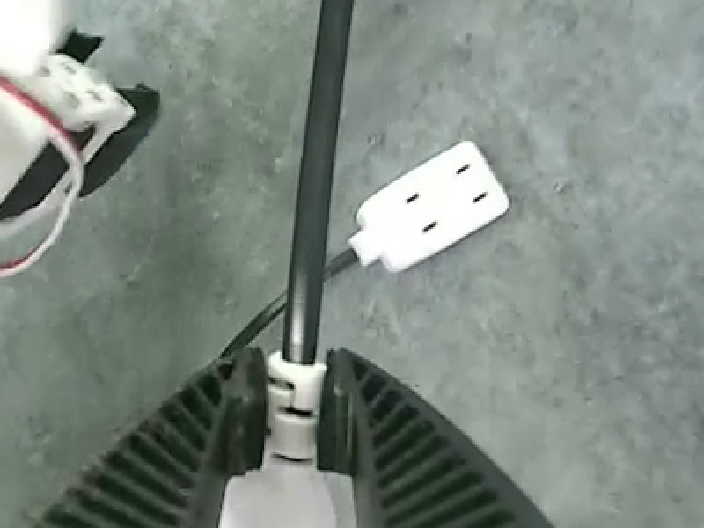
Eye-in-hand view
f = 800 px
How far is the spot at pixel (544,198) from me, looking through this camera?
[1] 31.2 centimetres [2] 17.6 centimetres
[1] 31.2 centimetres
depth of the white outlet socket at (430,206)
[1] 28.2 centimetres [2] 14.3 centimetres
[1] 28.2 centimetres
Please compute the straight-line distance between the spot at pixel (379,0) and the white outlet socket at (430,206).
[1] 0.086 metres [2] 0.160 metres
[1] 0.086 metres
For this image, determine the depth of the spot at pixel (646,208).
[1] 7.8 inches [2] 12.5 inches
[2] 12.5 inches
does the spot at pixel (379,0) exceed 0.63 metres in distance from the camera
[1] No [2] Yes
[1] No
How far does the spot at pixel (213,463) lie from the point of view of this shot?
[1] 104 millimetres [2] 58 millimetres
[1] 104 millimetres
